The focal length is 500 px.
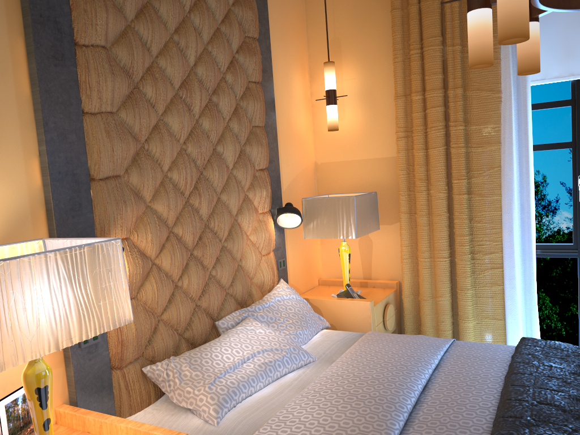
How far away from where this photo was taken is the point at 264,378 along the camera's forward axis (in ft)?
8.20

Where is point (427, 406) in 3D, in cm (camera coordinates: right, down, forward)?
(60, 78, 220)

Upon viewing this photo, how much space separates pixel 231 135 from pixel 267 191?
497 mm

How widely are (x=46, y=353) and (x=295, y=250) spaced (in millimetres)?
2666

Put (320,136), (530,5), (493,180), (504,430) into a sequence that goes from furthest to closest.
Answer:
(320,136)
(493,180)
(530,5)
(504,430)

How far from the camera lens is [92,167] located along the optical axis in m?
2.23

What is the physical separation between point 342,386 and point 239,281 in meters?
1.08

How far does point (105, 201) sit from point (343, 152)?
2.38 m

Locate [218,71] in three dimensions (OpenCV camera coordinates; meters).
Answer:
(-0.43, -0.93, 3.00)

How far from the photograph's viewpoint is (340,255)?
12.4ft

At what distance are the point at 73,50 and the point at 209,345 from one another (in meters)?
1.55

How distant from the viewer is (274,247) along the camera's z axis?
358 centimetres

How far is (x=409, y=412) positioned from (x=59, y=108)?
6.41 feet

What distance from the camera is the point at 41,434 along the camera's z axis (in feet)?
5.38

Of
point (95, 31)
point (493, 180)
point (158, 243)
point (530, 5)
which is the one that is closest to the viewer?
point (530, 5)

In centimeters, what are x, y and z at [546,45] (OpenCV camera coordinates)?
(183, -130, 359)

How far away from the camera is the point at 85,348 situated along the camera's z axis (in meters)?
2.19

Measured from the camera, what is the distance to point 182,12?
107 inches

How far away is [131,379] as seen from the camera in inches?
93.5

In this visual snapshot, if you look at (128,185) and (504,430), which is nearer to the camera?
(504,430)

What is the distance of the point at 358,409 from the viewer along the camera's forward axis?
212cm

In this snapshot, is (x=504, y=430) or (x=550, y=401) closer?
(x=504, y=430)

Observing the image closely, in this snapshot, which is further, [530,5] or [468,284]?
[468,284]
